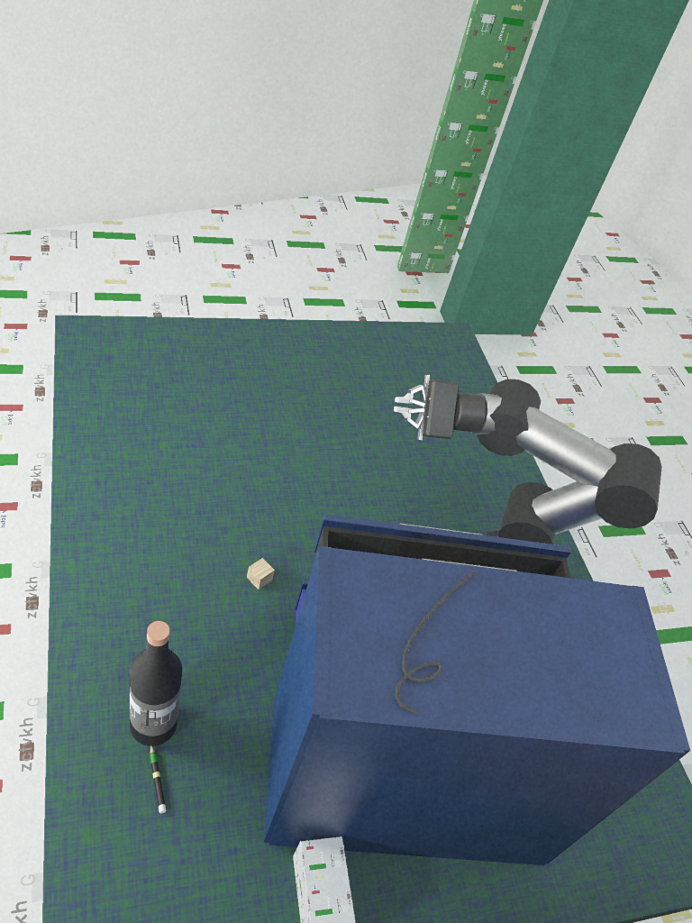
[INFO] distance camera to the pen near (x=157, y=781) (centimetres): 126
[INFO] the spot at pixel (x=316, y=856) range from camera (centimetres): 117
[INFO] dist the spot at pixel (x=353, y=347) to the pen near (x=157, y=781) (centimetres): 119
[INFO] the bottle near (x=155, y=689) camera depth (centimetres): 116
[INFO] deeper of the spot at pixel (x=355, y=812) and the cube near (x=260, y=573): cube near (x=260, y=573)
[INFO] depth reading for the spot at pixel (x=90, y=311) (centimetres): 290
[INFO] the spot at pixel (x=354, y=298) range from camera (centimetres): 327
